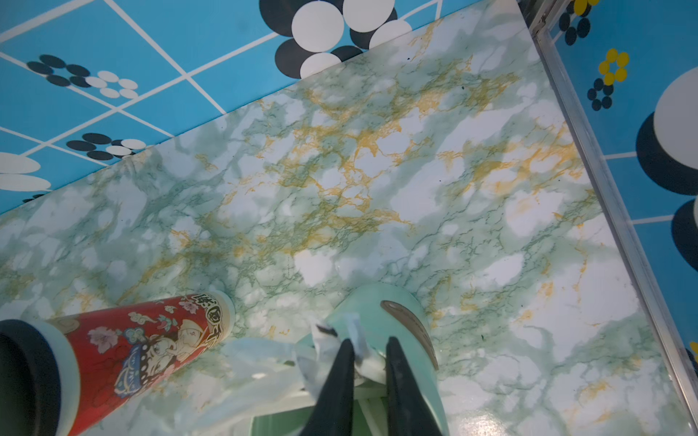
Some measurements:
Input: Which is nearer to us in this shot, the red printed cup near (151, 340) or the green-veined marble worktop near (340, 170)? Answer in a sentence.
Output: Weighing the red printed cup near (151, 340) against the green-veined marble worktop near (340, 170) for camera distance, the nearer is the red printed cup.
Input: Need depth of the metal rail near (604, 189) from the camera. Answer in a sentence.
Output: As far as I can tell, the metal rail near (604, 189) is 26.6 cm from the camera.
Input: Which one is more in the foreground, the spot at (596, 296) or the spot at (195, 189)? Answer in a sentence.
Output: Between the spot at (596, 296) and the spot at (195, 189), the one closer to the camera is the spot at (596, 296).
Input: How far off is the spot at (172, 170) from whoever took this picture? Answer in a sentence.
Output: The camera is separated from the spot at (172, 170) by 33.4 cm.
Input: Can you tell how far the spot at (474, 359) is from the camera? Answer in a sentence.
Output: The distance from the camera to the spot at (474, 359) is 24.9 cm.
Input: Less than 10 cm between the lens and the spot at (618, 75)?
Output: no
Input: Report the depth value at the spot at (637, 69). Answer in a sentence.
Output: Looking through the camera, the spot at (637, 69) is about 22.7 cm away.
Input: Guess how far the spot at (526, 188) is from the lens. Answer in a sentence.
Output: From where the picture was taken, the spot at (526, 188) is about 25.6 cm away.
